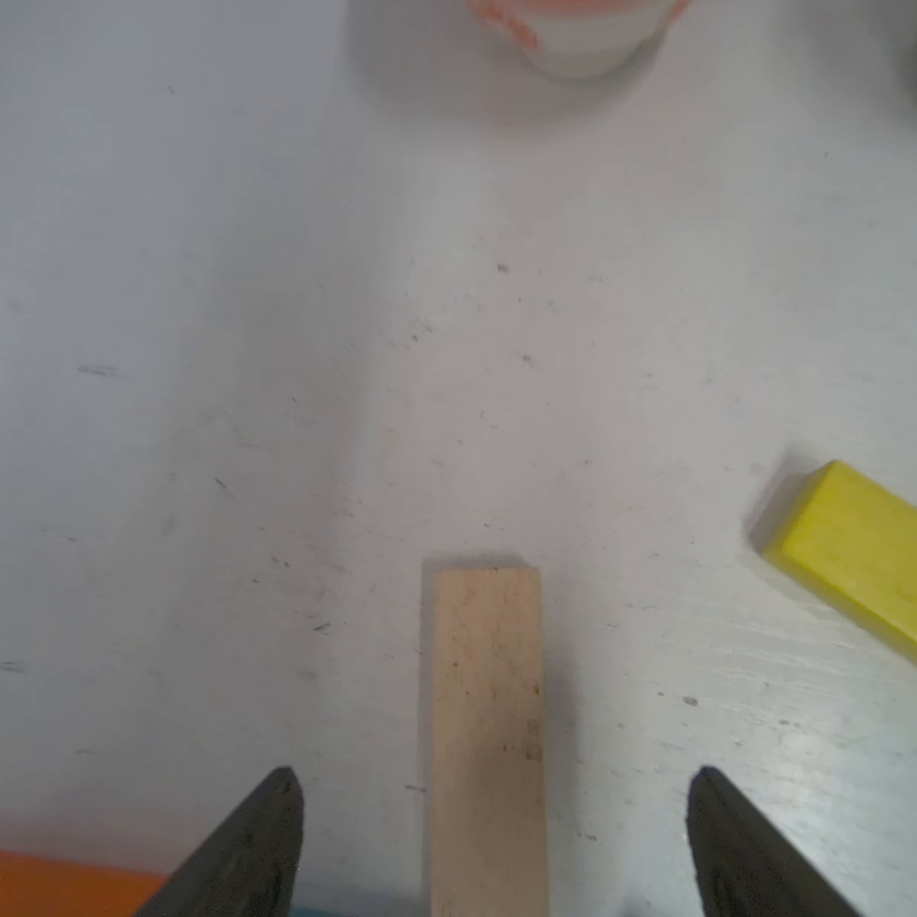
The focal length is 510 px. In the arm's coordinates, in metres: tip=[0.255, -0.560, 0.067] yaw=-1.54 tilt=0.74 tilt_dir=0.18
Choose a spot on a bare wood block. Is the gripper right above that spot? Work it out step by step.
Bare wood block: pixel (487, 675)
Where the gripper would land: (495, 737)
Gap right in the image ≈ -0.002 m
Gap up in the image ≈ 0.014 m
Image right, in the arm's axes = (cos(yaw), sin(yaw)) = (cos(-1.54), sin(-1.54)) = (0.031, -1.000)
Image up, in the arm's axes = (-sin(yaw), cos(yaw)) = (1.000, 0.031)
Move = gap right · image right + gap up · image up = -0.002 · (0.031, -1.000) + 0.014 · (1.000, 0.031) = (0.014, 0.002) m
Goal = tip + move = (0.255, -0.560) + (0.014, 0.002) = (0.269, -0.558) m
Length of the move = √(0.014² + 0.002²) = 0.014 m
Lined up (within 0.02 m)? 0.014 < 0.02, so yes
